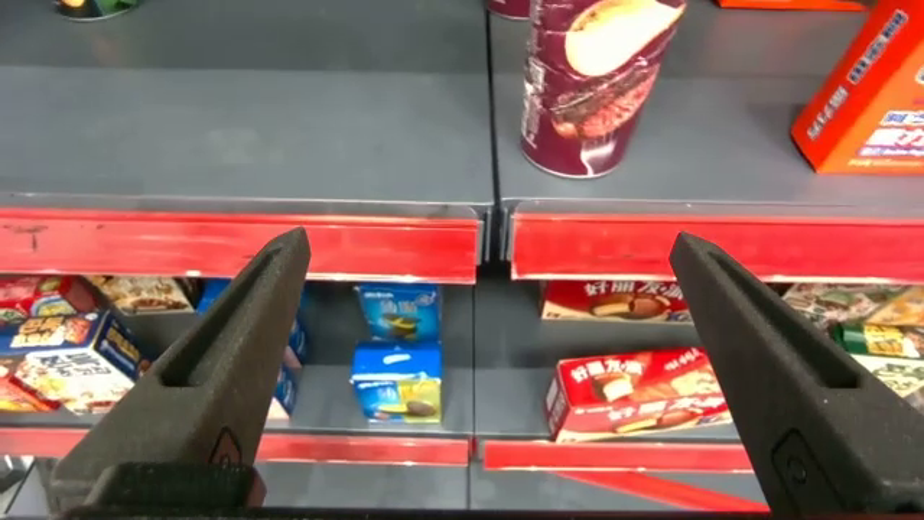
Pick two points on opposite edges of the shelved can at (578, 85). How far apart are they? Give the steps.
True size ≈ 6.9 cm
Opposite edges: (525, 83), (650, 90)
Size in pixels = √((650 − 525)² + (90 − 83)²) = 125 px
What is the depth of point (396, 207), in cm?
29.3
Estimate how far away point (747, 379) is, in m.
0.091
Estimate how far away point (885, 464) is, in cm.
6.4
